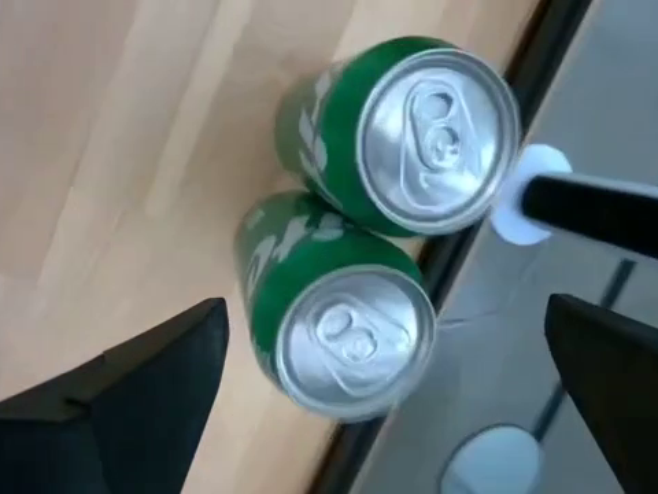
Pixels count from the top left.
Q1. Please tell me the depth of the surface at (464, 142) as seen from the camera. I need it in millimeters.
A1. 131

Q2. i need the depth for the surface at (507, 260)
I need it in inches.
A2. 11.6

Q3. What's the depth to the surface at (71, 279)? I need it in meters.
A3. 0.228

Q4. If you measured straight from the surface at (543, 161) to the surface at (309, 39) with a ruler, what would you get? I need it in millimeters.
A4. 164

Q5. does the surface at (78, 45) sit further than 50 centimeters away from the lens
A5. no

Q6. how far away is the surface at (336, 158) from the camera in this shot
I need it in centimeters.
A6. 13.5

